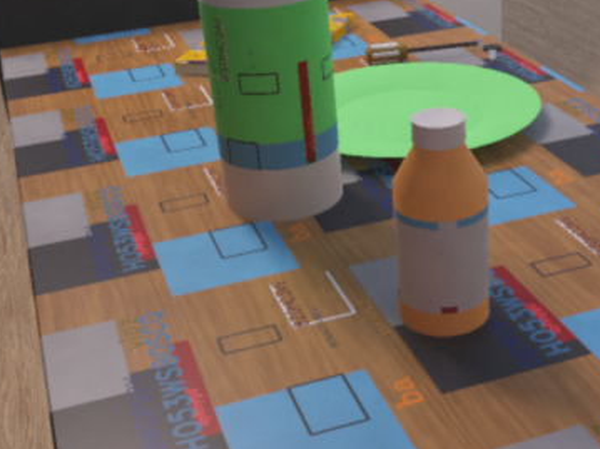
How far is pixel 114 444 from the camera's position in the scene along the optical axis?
53.2 cm

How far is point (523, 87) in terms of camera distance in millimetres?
908

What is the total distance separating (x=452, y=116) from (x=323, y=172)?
19.4 centimetres

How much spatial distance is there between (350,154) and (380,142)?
0.170 feet

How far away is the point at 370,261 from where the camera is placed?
2.225 feet

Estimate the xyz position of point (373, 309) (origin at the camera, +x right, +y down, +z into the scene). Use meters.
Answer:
(0.045, 0.052, 0.624)

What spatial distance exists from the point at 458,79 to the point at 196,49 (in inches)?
11.71

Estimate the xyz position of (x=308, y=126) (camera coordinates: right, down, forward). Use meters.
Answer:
(0.006, -0.068, 0.718)

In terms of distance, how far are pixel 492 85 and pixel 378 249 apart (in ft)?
0.99

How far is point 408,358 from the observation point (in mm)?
574

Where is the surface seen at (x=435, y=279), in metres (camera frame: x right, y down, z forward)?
(0.076, 0.031, 0.574)

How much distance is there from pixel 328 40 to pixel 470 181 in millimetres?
204

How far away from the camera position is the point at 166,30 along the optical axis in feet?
3.99

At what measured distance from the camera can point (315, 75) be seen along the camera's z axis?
0.71 meters

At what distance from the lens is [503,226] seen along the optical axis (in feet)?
2.31

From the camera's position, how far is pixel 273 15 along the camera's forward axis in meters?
0.68

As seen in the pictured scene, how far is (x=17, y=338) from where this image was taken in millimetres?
2295

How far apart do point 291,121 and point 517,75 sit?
0.35m
